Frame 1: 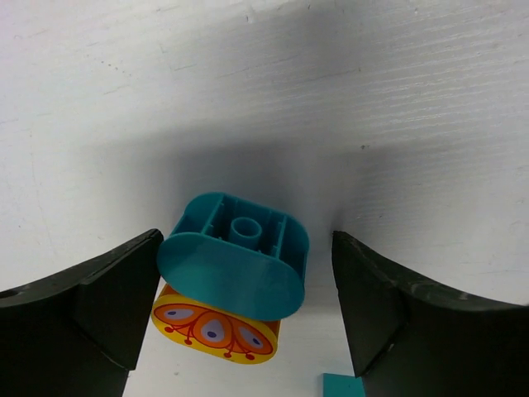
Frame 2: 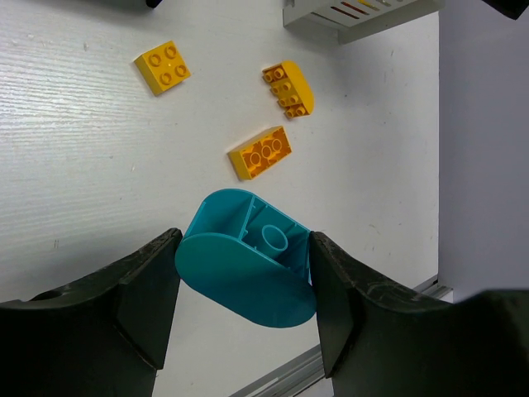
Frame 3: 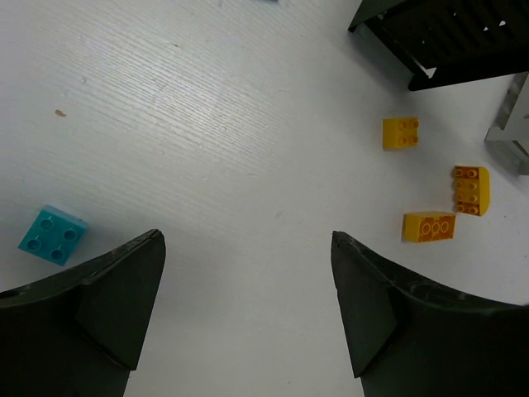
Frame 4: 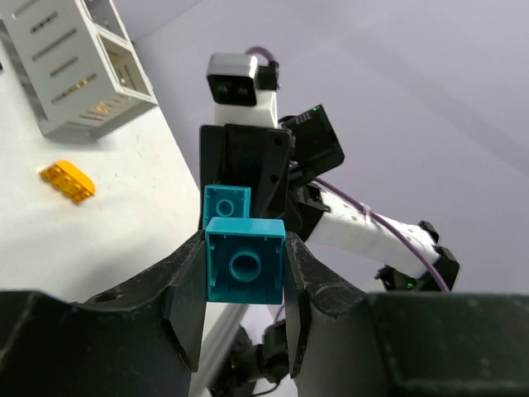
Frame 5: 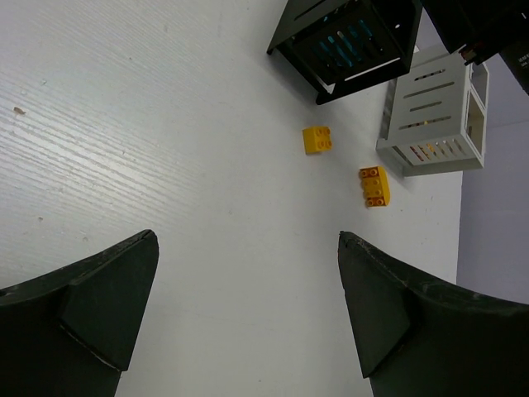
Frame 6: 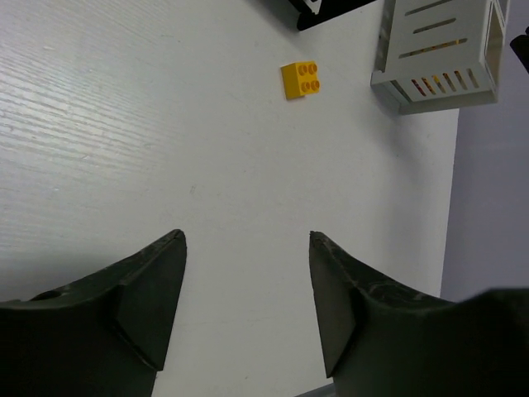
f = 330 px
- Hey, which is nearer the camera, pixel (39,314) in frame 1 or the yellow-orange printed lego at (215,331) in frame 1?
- pixel (39,314) in frame 1
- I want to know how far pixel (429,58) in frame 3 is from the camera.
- around 32.0 centimeters
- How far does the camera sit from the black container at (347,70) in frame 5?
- around 39.1 centimeters
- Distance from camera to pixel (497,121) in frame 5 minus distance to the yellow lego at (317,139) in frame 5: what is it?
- around 41.4 centimeters
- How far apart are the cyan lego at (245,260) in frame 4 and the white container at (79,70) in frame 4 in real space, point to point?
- around 40.9 centimeters
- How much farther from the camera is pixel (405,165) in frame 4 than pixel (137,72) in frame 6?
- 53.1 centimeters
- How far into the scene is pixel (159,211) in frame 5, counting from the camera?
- around 29.7 centimeters
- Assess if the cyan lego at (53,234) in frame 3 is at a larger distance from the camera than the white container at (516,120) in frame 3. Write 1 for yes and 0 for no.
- 0
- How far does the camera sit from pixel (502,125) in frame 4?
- around 69.8 centimeters
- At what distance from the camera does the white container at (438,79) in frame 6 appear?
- around 42.1 centimeters
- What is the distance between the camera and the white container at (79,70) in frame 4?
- around 41.6 centimeters
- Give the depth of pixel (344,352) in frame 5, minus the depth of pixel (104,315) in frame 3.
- 36.7 centimeters
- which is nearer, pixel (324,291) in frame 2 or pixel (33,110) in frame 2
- pixel (324,291) in frame 2
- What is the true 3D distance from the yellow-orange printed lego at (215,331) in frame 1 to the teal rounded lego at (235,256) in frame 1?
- around 4.9 centimeters
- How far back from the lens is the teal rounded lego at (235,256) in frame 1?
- around 12.5 centimeters
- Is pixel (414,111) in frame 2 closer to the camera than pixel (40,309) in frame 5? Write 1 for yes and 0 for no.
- 0
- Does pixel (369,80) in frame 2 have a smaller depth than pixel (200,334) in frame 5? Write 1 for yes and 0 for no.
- 0
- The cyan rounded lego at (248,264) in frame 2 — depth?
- around 12.4 centimeters
